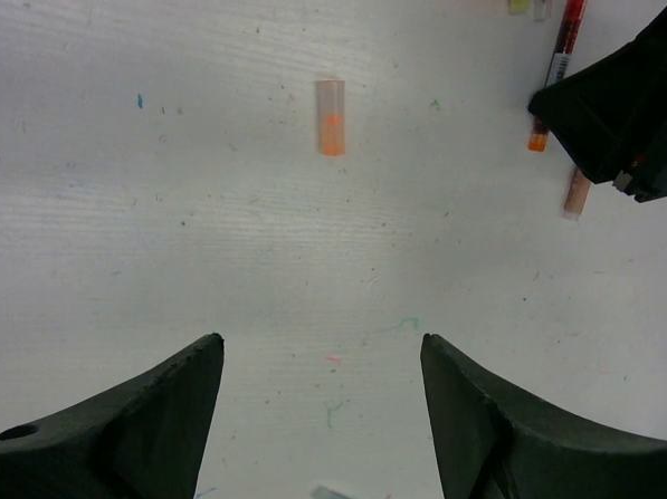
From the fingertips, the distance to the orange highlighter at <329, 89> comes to 149 mm.
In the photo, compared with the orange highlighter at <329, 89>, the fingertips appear lower.
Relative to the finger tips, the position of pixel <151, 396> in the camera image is lower.
